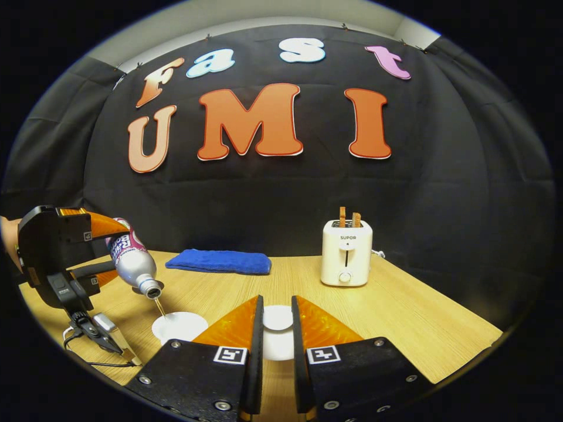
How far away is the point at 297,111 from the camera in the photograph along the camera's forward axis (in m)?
0.583

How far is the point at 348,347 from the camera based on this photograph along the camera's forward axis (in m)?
0.063

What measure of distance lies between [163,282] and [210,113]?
28.02 inches

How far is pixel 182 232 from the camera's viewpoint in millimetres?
717

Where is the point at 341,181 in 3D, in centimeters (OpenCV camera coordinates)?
(20.6, -11.3, 61.3)

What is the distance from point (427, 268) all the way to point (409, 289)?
1.238 feet

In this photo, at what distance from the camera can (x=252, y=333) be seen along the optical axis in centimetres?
8.8

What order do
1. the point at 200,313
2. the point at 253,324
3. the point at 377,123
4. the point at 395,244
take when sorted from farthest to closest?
1. the point at 395,244
2. the point at 377,123
3. the point at 200,313
4. the point at 253,324

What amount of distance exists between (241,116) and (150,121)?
1.651 feet

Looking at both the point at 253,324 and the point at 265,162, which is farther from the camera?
the point at 265,162

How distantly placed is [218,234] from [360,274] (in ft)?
1.764

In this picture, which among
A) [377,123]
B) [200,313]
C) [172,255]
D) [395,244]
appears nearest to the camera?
[200,313]

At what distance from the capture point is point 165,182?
2.246 ft

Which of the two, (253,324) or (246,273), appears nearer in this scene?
(253,324)

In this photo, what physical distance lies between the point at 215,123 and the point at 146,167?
1.329 ft

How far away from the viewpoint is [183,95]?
616 millimetres

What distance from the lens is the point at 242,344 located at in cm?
7.5

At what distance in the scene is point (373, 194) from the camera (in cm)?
59.8

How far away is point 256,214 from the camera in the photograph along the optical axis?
67.4cm

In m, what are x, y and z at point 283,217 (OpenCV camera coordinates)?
(0.007, 0.025, 0.666)

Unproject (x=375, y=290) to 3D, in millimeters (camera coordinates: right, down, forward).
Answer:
(234, 219, 382)

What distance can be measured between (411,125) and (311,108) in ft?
1.285

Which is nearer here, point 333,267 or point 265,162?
point 333,267
